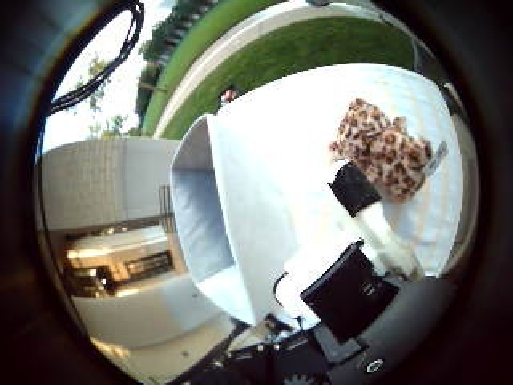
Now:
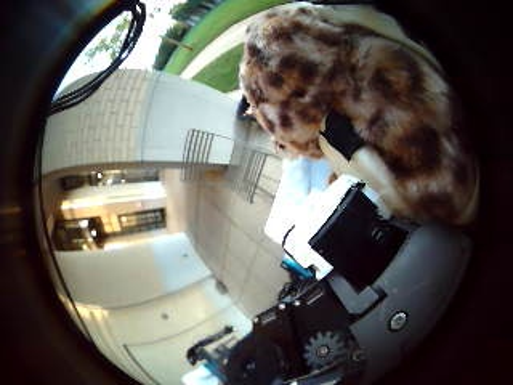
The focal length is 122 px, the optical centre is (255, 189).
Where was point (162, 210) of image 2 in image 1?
[168, 253]
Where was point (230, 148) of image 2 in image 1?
hidden
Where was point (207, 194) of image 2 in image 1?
hidden
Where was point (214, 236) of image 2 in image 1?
hidden
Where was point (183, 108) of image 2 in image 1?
[154, 166]
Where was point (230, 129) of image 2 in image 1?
hidden
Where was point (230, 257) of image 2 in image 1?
hidden
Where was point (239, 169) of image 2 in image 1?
hidden
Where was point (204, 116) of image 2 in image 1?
hidden
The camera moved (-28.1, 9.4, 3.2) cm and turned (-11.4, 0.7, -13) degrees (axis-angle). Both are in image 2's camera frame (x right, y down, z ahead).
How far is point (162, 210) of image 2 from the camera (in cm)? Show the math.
Same point in image 1: (168, 253)
Lens distortion: too large to triangulate
Depth: about 536.7 cm
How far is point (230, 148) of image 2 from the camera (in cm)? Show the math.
Same point in image 1: hidden, so can't triangulate
Depth: about 140.1 cm
